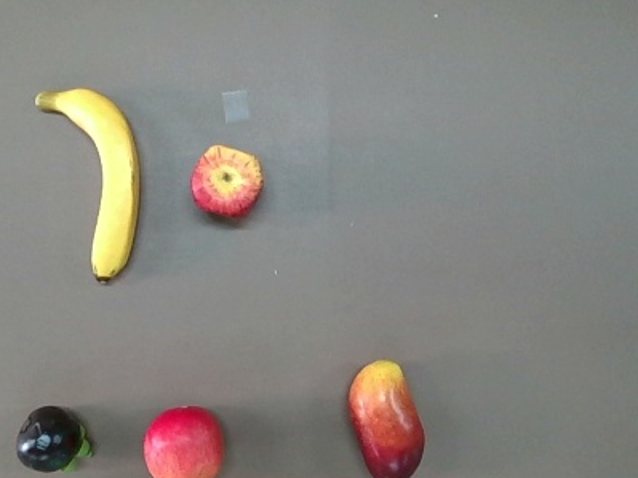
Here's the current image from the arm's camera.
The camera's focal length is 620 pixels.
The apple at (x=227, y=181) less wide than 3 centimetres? No
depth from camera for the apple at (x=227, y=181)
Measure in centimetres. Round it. Depth: 55 centimetres.
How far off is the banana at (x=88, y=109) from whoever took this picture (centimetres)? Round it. Depth: 58 centimetres.
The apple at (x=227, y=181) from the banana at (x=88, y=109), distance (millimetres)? Roughly 152 millimetres.
